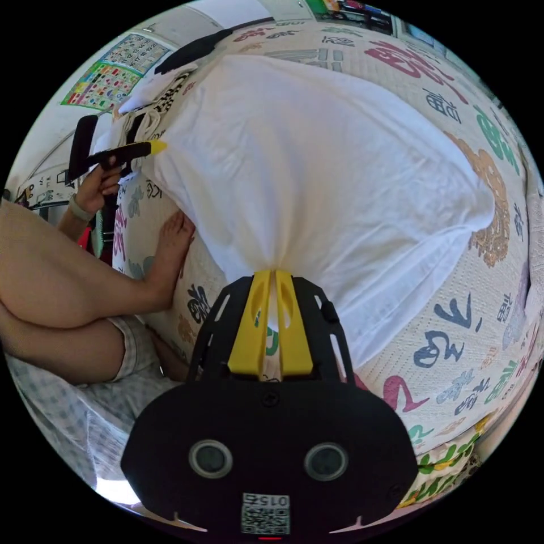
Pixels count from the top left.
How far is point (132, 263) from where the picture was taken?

33.2 cm

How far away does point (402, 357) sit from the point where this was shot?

14.1 cm

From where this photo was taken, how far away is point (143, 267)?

31.3 cm

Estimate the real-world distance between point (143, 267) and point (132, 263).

6.9 cm

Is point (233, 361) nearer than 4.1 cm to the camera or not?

Nope

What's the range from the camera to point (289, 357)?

6.3 cm

